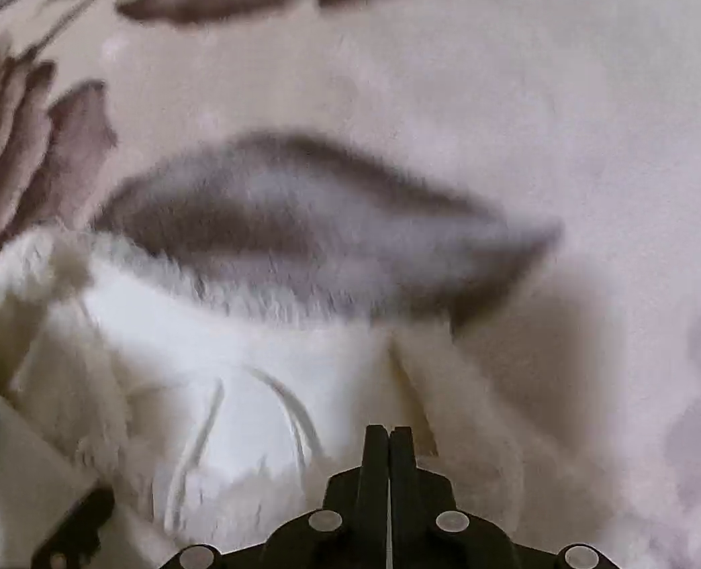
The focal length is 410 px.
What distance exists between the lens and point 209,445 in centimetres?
13.9

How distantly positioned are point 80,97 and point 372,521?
0.28 metres

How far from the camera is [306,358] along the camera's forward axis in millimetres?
146

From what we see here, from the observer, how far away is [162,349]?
5.96 inches

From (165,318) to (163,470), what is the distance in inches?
2.43

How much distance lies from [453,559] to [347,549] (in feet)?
0.06

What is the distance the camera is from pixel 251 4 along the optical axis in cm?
19.8

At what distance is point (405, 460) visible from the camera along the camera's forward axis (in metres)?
0.09

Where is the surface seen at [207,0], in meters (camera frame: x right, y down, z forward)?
(-0.093, -0.180, 0.203)

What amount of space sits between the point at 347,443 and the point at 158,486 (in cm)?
8.2

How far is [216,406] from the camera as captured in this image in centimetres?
14.2

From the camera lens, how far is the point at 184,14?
0.672ft

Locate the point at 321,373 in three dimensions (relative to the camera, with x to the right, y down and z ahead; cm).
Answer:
(-1.0, 3.1, 14.3)

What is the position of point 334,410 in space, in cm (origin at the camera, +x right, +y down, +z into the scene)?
(-0.6, 4.3, 13.6)

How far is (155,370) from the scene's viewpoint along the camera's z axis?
14.9cm

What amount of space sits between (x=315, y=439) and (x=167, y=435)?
61 mm

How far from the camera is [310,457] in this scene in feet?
0.43
